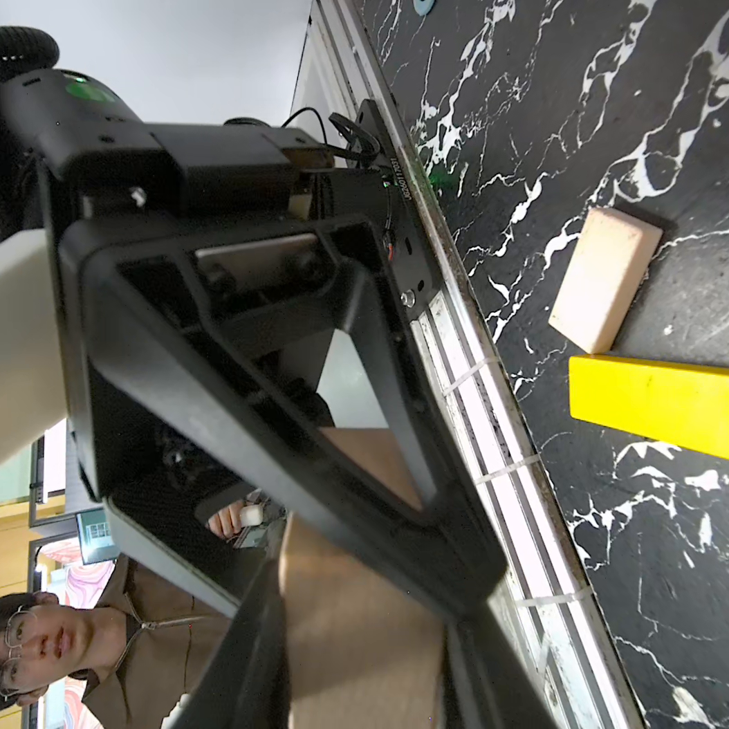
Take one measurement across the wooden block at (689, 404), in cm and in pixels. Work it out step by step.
True size ≈ 3.1 cm
Endpoints: (685, 447), (694, 366)
Apparent size = √((694 − 685)² + (447 − 366)²) = 81 px
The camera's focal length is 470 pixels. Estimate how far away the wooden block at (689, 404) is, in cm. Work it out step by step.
Depth = focal length × true size / apparent size = 470 × 3.1 / 81 = 18.0 cm
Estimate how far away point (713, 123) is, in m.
0.181
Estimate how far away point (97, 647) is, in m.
0.938
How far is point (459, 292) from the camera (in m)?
0.342
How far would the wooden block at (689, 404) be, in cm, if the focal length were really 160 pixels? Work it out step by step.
Depth = focal length × true size / apparent size = 160 × 3.1 / 81 = 6.1 cm
